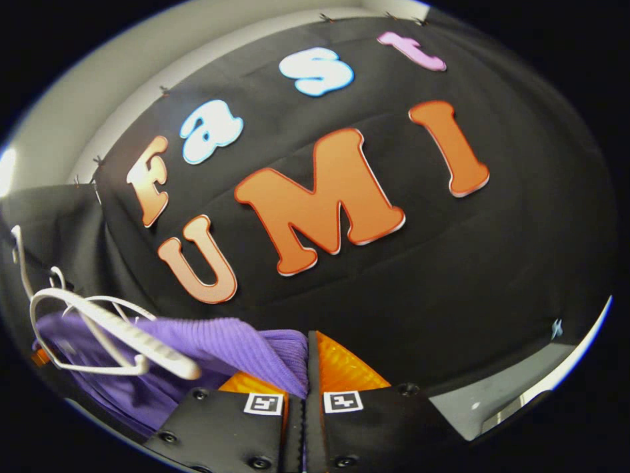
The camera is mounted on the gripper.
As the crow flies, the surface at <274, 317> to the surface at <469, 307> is 62.8 centimeters.
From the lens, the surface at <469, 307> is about 50.6 centimeters away.
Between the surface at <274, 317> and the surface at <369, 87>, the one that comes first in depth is the surface at <369, 87>.
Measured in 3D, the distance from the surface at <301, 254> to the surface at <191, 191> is 41.0 centimeters.
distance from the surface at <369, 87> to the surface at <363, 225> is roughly 42.7 centimeters
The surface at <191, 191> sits 57.1 centimeters from the camera.
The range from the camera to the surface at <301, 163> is 49.8 centimeters.
